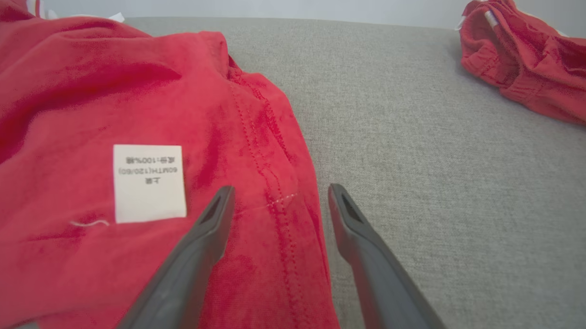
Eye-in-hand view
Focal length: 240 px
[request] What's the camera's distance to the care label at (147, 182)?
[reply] 9.7cm
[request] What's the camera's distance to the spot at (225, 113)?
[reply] 13.3cm
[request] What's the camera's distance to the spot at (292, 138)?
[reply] 13.7cm
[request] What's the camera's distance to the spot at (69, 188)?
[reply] 9.5cm
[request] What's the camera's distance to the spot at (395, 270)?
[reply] 6.5cm
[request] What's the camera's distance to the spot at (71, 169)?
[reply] 10.2cm
